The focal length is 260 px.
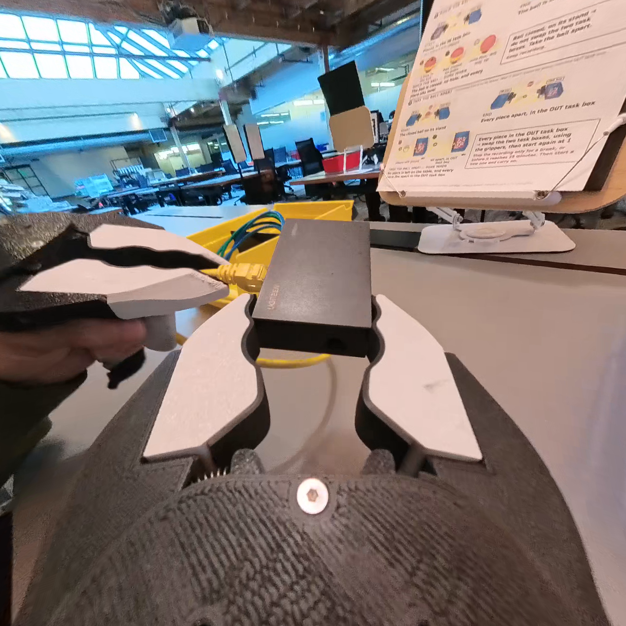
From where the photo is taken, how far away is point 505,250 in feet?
1.411

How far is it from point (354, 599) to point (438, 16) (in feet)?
2.213

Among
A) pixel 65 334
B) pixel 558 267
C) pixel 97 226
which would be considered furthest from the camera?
pixel 558 267

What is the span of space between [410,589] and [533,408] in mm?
227

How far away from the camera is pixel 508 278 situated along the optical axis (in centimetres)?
36.6

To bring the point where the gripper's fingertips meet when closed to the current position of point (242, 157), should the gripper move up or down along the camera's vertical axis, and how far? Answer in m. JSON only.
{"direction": "up", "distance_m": 1.584}

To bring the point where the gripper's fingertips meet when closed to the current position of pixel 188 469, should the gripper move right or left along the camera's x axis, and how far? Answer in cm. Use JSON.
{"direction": "left", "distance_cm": 2.7}

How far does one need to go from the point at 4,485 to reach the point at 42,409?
11.9 centimetres

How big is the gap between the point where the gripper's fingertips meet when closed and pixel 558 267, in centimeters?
41.0

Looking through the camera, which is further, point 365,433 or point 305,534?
point 365,433

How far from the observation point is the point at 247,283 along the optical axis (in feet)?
0.480

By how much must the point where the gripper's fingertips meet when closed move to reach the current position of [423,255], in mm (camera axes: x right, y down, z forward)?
(201, -96, 335)

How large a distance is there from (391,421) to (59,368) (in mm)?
214

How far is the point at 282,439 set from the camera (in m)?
0.218

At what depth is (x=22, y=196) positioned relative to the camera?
15.524 feet

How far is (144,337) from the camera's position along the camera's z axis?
0.156 metres

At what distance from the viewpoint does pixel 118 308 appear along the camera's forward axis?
0.130 m

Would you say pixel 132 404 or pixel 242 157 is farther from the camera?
pixel 242 157

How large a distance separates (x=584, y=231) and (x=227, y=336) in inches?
24.71

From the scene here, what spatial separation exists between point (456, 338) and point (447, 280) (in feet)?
0.459

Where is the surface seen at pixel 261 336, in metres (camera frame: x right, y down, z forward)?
(-0.023, 0.011, 0.120)

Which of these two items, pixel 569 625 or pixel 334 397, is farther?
pixel 334 397

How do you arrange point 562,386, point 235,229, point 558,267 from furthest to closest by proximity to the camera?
point 235,229 > point 558,267 > point 562,386

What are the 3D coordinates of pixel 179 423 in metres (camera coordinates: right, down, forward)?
(-0.034, 0.028, 0.067)

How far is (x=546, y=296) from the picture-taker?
315 mm

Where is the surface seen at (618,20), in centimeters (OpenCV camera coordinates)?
(32.6, -31.3, 28.0)

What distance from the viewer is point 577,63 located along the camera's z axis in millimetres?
302
